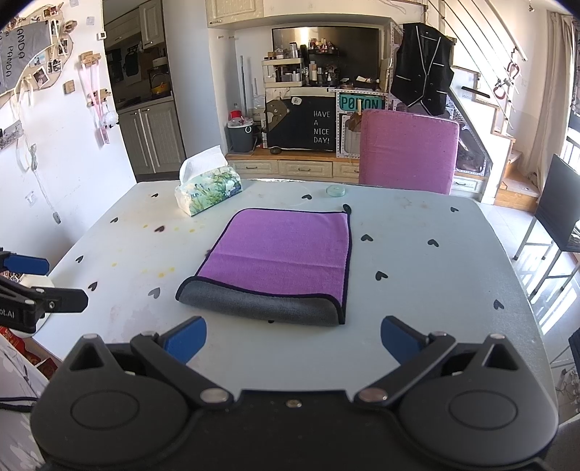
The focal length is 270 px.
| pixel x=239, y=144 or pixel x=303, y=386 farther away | pixel x=239, y=144 |
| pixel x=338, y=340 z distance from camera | 15.7 inches |
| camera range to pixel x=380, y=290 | 18.5 inches |
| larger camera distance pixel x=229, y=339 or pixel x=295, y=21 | pixel x=295, y=21 |
